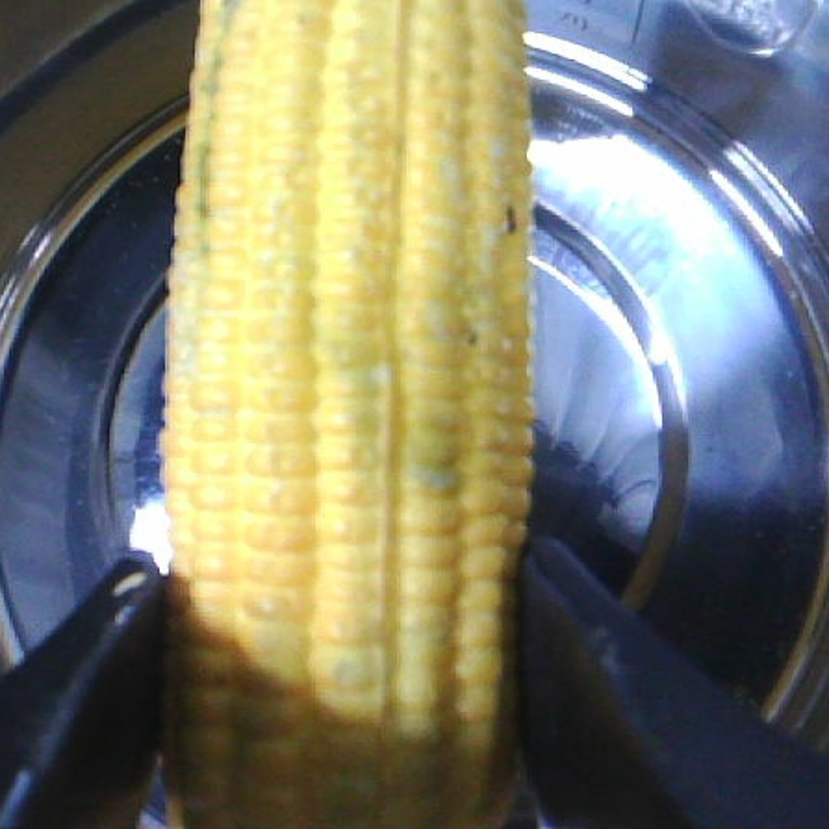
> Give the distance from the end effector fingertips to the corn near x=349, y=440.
Around 2.9 cm, I'd say.
